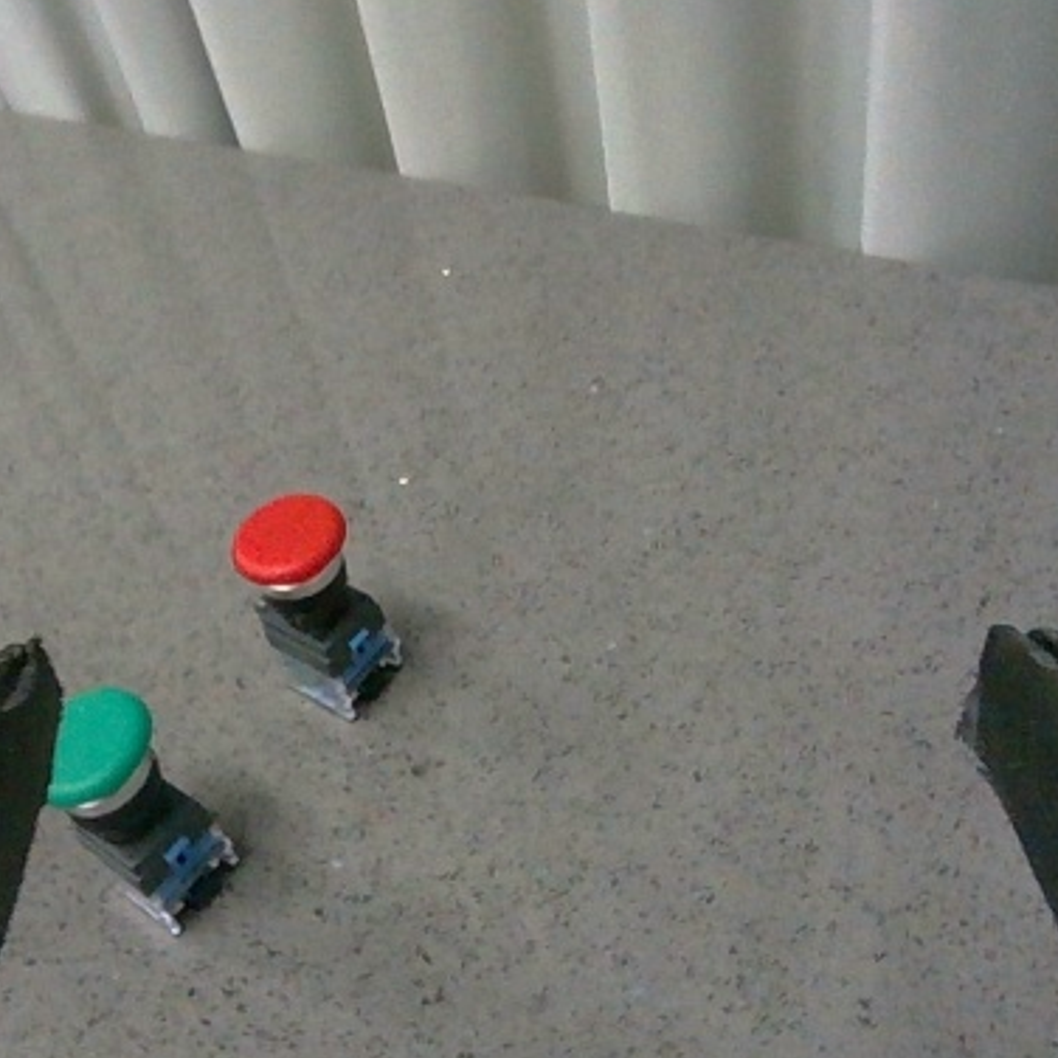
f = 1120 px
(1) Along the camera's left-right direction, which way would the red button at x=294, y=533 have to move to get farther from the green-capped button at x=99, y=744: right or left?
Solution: right
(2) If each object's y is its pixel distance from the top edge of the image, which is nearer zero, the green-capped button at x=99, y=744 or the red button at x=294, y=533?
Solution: the red button
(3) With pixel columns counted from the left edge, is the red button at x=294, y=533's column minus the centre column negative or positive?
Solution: negative
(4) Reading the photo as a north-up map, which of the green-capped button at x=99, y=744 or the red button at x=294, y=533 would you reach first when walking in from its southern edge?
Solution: the green-capped button
